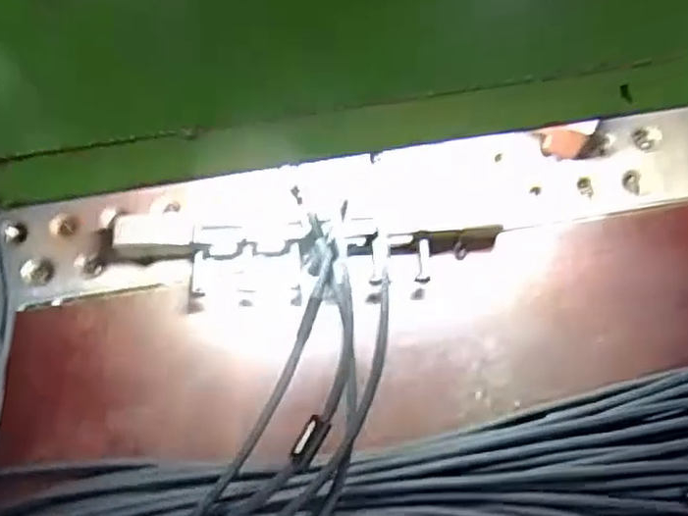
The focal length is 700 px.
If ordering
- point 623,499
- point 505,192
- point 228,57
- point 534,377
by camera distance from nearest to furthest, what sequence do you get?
point 228,57
point 623,499
point 534,377
point 505,192

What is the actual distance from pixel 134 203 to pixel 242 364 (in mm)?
96

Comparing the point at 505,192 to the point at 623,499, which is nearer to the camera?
the point at 623,499

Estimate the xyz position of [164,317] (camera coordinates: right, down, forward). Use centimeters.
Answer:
(-8.2, 2.7, 31.5)

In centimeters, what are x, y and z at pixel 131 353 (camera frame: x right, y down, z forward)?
(-9.6, 4.3, 31.0)

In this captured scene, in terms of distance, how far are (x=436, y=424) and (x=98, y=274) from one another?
17.1cm

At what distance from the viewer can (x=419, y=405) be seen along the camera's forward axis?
1.030ft

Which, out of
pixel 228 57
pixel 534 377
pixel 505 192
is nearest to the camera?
pixel 228 57

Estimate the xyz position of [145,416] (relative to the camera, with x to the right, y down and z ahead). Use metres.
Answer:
(-0.087, 0.070, 0.303)

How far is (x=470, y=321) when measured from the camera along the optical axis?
12.81 inches

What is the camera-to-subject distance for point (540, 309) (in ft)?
1.084

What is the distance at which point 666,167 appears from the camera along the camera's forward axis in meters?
0.360

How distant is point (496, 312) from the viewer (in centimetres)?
32.8

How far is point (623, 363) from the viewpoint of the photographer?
0.325 m

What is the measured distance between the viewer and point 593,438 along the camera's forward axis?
29.9 cm

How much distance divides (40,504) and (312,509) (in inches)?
4.53

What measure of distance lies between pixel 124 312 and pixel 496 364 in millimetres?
171

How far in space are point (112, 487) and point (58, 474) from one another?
2.4 cm

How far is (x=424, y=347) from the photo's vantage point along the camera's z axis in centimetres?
32.1

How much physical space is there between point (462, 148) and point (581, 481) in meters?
0.166

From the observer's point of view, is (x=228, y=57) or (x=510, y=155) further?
(x=510, y=155)

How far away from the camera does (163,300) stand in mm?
319

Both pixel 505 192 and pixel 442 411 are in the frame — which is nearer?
pixel 442 411
